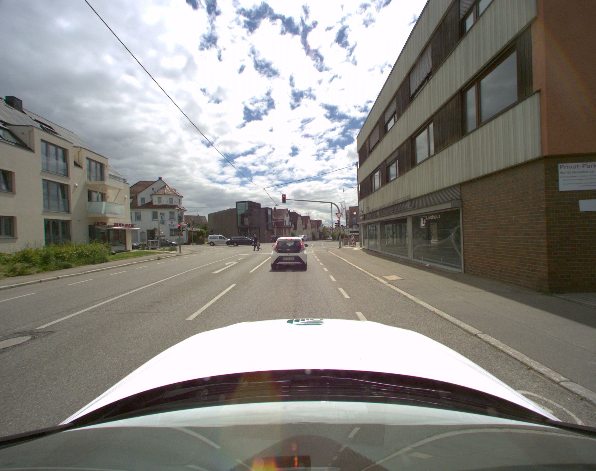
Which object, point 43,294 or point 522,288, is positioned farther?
point 43,294

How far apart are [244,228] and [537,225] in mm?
51615

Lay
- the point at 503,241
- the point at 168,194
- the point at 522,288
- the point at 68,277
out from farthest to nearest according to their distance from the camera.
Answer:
1. the point at 168,194
2. the point at 68,277
3. the point at 503,241
4. the point at 522,288

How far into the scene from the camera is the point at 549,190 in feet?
16.1

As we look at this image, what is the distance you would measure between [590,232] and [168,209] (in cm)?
5131

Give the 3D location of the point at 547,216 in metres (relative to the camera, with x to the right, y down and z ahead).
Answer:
(5.37, -0.37, 4.88)

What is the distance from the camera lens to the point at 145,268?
40.3ft

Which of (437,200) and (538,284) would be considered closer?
(538,284)

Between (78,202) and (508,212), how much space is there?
2689 centimetres

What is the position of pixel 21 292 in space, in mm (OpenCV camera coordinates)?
(-9203, 1877, 7326)

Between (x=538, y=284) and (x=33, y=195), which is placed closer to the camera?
(x=538, y=284)

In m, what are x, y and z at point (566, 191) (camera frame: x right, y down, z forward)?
(5.85, -0.94, 4.94)

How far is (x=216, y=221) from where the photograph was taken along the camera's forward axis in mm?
58390

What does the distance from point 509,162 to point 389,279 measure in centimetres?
436

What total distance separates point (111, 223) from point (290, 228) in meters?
58.5

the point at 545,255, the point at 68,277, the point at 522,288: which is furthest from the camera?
the point at 68,277

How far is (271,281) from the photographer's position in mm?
7430

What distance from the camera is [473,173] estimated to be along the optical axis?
6767 millimetres

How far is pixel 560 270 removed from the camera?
4901mm

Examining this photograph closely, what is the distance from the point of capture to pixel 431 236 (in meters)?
18.1

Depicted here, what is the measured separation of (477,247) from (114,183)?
29.3 metres

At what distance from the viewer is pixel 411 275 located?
764cm

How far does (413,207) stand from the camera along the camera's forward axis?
35.5ft
